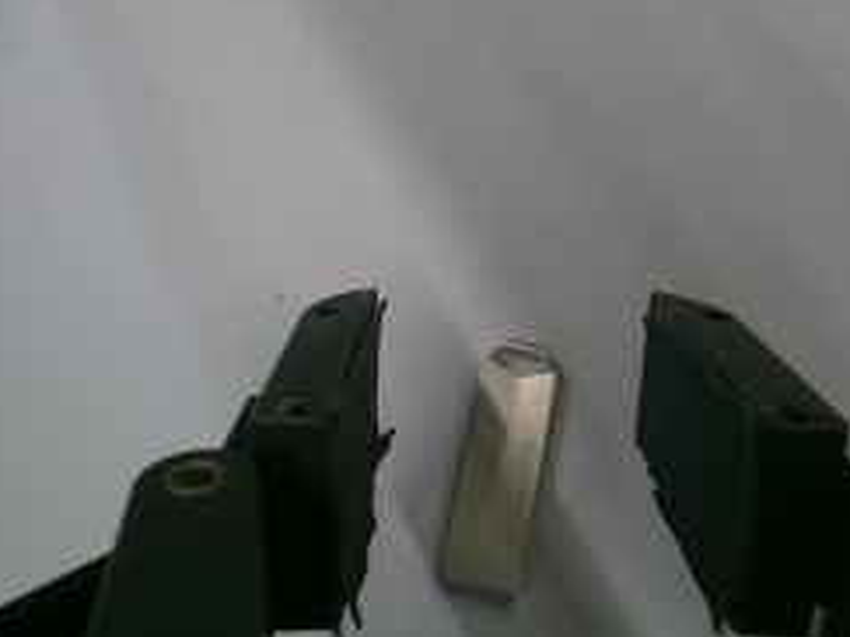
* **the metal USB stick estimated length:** 4 cm
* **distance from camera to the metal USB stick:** 12 cm
